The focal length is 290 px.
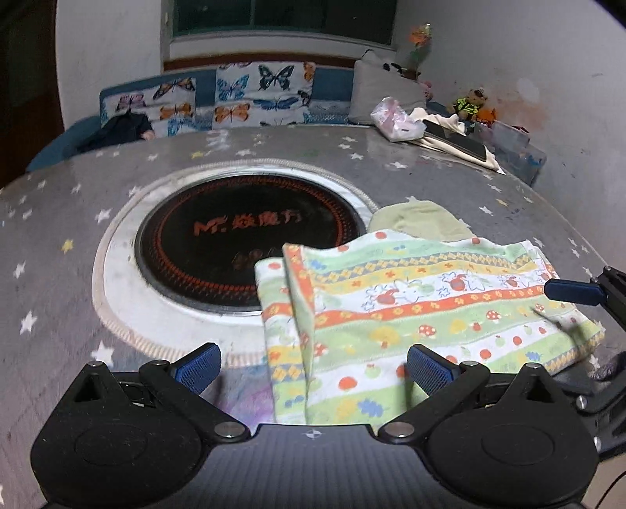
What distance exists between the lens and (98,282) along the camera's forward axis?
0.686ft

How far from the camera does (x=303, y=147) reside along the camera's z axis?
17.75 inches

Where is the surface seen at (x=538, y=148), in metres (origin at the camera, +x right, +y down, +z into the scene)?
(1.355, -0.765, 1.246)

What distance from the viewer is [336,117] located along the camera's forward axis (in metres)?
1.78

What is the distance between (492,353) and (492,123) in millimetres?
1749

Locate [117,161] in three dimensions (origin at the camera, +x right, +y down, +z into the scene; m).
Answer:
(-0.346, -0.200, 0.395)

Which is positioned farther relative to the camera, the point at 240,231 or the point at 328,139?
the point at 328,139

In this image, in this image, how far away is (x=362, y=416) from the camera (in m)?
0.14

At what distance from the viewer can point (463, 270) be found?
0.23 metres

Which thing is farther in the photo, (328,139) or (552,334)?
(328,139)

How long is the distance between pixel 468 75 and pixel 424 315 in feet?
7.50

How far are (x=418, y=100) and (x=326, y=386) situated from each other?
222.5cm

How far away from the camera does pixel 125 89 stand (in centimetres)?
120.9

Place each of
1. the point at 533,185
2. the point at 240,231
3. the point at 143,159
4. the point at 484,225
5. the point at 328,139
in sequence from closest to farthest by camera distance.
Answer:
the point at 240,231
the point at 484,225
the point at 143,159
the point at 328,139
the point at 533,185

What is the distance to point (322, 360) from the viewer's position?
16.4 cm

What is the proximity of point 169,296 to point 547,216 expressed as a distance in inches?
23.81

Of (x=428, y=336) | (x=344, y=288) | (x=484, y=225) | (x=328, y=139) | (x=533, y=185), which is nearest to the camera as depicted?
(x=428, y=336)

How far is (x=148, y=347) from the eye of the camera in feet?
0.57

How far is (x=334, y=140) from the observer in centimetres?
49.2

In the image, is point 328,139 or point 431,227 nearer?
point 431,227

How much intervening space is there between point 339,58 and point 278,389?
94.58 inches

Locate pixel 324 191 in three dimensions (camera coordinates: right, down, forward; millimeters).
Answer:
(12, -105, 353)

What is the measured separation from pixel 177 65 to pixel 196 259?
209.0 centimetres
